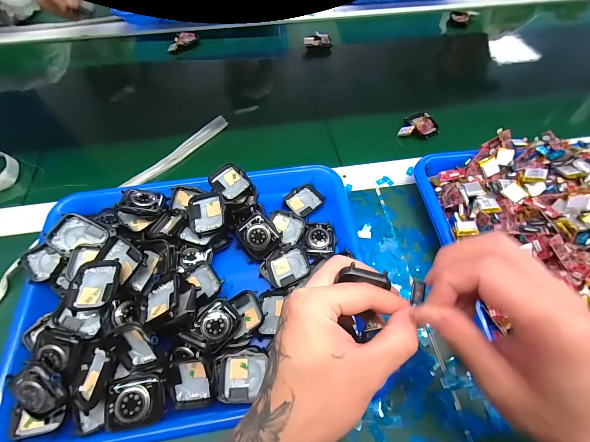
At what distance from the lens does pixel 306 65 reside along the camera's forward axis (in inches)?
56.16

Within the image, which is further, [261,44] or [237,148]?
[237,148]

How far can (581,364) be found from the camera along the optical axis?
0.437 feet

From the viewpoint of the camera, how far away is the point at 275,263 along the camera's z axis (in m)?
0.306

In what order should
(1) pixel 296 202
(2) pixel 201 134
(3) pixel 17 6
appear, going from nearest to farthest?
(1) pixel 296 202
(2) pixel 201 134
(3) pixel 17 6

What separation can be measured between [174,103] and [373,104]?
1.309 meters

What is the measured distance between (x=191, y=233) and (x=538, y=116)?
145.6 cm

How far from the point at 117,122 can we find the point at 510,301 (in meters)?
2.232

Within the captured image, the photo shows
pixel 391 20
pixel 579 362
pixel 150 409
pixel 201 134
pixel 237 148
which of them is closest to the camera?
pixel 579 362

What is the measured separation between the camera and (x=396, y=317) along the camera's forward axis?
0.177 m

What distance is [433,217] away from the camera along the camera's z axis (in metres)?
0.318

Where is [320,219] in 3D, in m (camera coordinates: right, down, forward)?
(0.031, -0.002, 0.345)

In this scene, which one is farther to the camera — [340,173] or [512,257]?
[340,173]

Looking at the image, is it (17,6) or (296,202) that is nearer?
(296,202)

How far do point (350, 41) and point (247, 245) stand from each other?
129.8cm

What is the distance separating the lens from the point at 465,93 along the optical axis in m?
1.087

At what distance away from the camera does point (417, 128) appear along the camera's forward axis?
0.418 meters

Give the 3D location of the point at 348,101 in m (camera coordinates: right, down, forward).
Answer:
(0.276, -0.612, 1.464)

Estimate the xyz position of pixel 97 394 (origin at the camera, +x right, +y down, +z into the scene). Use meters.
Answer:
(-0.149, 0.131, 0.216)

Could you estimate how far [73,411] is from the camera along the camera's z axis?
0.742ft

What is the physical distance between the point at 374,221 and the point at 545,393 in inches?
8.80

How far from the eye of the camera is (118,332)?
0.237 metres

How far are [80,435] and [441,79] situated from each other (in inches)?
54.00
